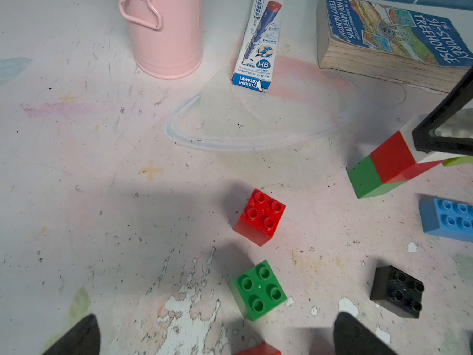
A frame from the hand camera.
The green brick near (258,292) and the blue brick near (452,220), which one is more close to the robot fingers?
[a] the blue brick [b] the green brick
b
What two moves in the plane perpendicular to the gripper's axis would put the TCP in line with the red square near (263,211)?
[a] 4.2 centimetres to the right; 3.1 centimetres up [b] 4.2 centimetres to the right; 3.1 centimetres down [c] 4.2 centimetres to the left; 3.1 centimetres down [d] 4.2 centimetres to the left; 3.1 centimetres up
b
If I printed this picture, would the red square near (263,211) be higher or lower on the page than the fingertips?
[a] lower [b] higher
b
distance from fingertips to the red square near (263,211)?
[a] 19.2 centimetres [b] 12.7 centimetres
b
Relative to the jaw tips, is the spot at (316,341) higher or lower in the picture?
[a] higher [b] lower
b
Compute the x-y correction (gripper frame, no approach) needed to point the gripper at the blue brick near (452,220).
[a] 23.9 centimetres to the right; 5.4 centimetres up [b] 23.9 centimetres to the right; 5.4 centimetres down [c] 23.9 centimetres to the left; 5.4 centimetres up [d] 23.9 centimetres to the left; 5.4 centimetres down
b
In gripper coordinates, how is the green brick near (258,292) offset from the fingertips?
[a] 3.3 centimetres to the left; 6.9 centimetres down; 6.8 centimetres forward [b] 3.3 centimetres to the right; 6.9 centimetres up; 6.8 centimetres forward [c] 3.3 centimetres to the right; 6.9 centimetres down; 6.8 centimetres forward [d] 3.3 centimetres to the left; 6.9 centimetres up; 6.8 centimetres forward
c
